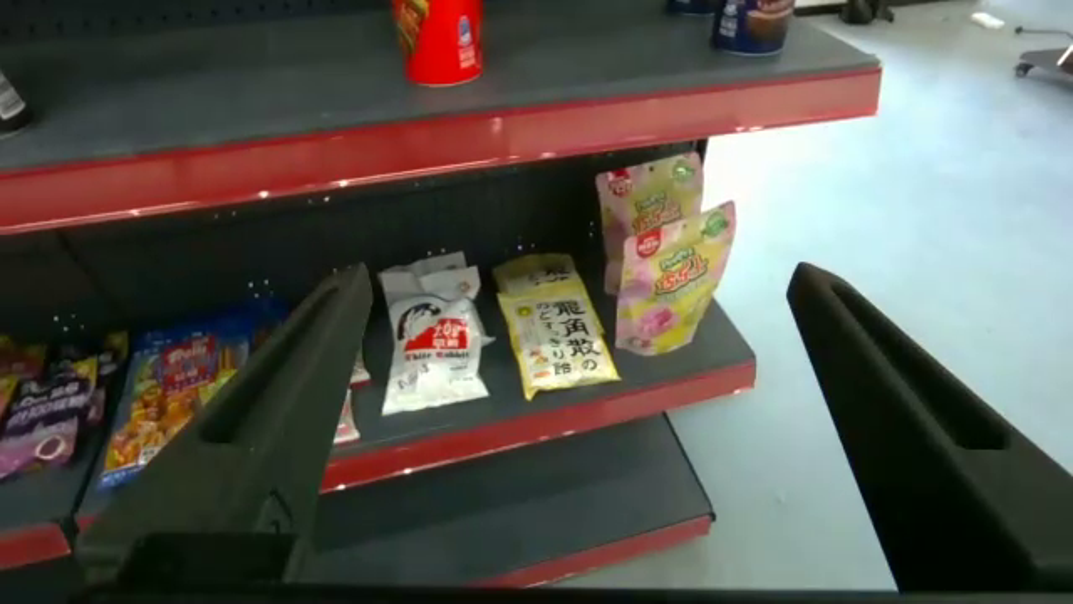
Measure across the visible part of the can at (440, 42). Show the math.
Real span ≈ 6.3 cm
Endpoints: (399, 42), (480, 42)
Apparent span = 480 − 399 = 81 px
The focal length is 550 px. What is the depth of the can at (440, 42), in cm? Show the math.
Depth = focal length × real span ÷ apparent span = 550 × 6.3 ÷ 81 = 42.8 cm
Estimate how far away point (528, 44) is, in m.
0.519
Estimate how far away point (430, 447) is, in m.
0.707
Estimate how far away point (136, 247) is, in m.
0.756
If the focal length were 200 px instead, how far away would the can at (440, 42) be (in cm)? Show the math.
Depth = focal length × real span ÷ apparent span = 200 × 6.3 ÷ 81 = 15.6 cm
